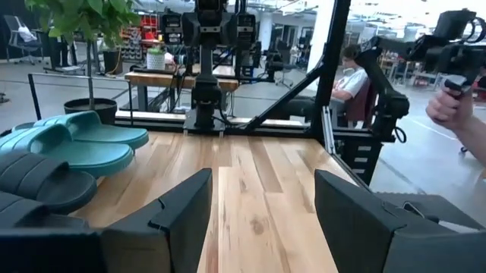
### distance from fingertips to the black slide at pixel x=38, y=178 (inches)?
roughly 14.5 in

